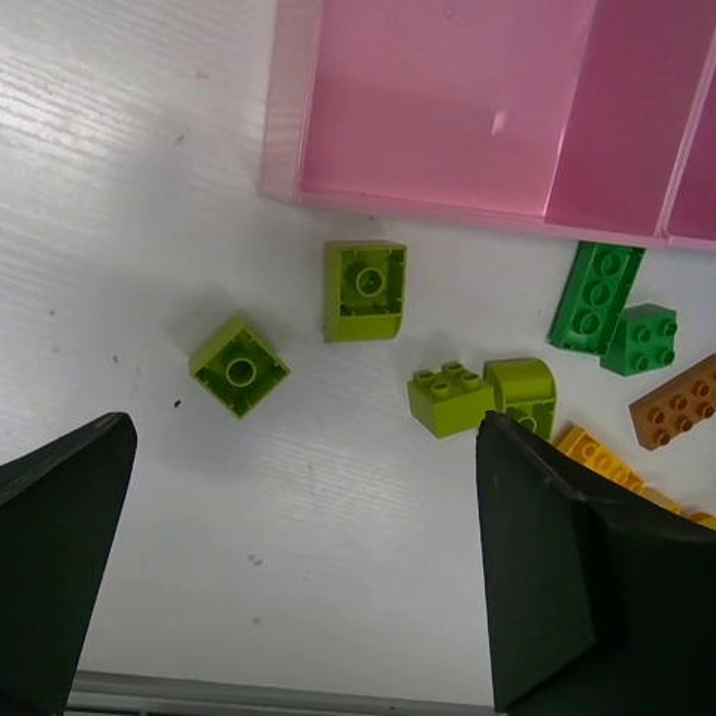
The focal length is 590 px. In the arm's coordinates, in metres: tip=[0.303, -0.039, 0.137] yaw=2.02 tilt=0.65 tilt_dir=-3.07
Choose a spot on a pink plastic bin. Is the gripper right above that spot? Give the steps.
Pink plastic bin: pixel (595, 120)
Spot straight below the gripper: (222, 330)
Offset right in the image ≈ 0.168 m
Offset up in the image ≈ 0.090 m
Image right, in the arm's axes = (cos(yaw), sin(yaw)) = (cos(2.02), sin(2.02)) = (-0.434, 0.901)
Image up, in the arm's axes = (-sin(yaw), cos(yaw)) = (-0.901, -0.434)
Move = offset right × image right + offset up × image up = 0.168 × (-0.434, 0.901) + 0.090 × (-0.901, -0.434) = (-0.154, 0.112) m
Target = tip + move = (0.303, -0.039) + (-0.154, 0.112) = (0.149, 0.073) m
Distance to move = √((-0.154)² + 0.112²) = 0.190 m
Lined up (within 0.02 m)? 0.190 ≥ 0.02, so no
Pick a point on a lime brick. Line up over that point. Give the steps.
Lime brick: pixel (234, 364)
Spot straight below the gripper: (222, 330)
Offset right in the image ≈ 0.005 m
Offset up in the image ≈ -0.016 m
Image right, in the arm's axes = (cos(yaw), sin(yaw)) = (cos(2.02), sin(2.02)) = (-0.434, 0.901)
Image up, in the arm's axes = (-sin(yaw), cos(yaw)) = (-0.901, -0.434)
Move = offset right × image right + offset up × image up = 0.005 × (-0.434, 0.901) + (-0.016) × (-0.901, -0.434) = (0.012, 0.011) m
Target = tip + move = (0.303, -0.039) + (0.012, 0.011) = (0.315, -0.028) m
Distance to move = √(0.012² + 0.011²) = 0.016 m
Lined up before the move (within 0.02 m)? 0.016 < 0.02, so yes
